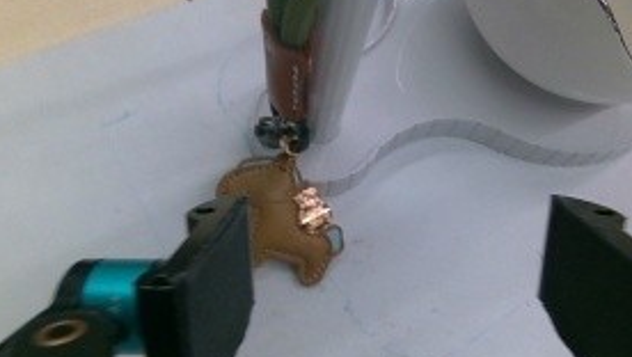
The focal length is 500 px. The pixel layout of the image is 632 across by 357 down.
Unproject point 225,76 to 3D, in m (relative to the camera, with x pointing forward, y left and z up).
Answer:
(0.241, 0.042, 0.048)

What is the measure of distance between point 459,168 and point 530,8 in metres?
0.079

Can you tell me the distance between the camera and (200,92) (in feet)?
0.775

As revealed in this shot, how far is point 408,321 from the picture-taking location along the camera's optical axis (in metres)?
0.206

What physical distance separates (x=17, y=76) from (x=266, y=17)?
0.144 meters

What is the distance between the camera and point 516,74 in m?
0.242

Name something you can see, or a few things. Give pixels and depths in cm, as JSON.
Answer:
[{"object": "small brown leather charm", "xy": [282, 232], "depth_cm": 20.3}, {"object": "white stand", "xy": [353, 33], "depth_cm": 15.0}]

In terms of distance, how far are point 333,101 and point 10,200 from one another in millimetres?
137

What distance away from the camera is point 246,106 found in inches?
9.28

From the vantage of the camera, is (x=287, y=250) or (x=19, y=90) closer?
(x=287, y=250)

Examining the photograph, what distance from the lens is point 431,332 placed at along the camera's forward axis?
0.673 ft

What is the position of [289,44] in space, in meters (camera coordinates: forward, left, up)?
(0.147, 0.007, 0.039)

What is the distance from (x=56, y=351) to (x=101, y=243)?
14.9cm

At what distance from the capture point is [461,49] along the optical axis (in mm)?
244

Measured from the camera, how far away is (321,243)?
0.677 ft

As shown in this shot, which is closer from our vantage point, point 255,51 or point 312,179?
point 312,179

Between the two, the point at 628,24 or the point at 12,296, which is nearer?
the point at 12,296

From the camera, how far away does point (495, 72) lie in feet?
0.790
